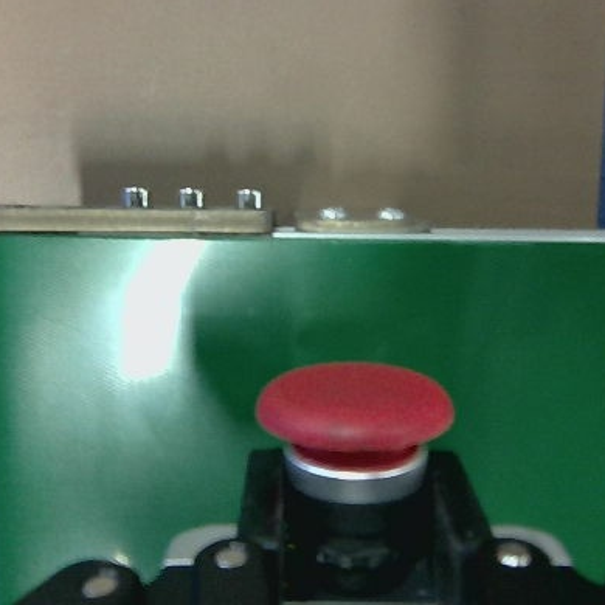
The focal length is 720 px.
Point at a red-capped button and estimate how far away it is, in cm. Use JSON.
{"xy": [351, 414], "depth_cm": 13.3}
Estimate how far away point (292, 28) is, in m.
0.240
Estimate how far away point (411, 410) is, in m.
0.135
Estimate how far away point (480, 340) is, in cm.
18.1
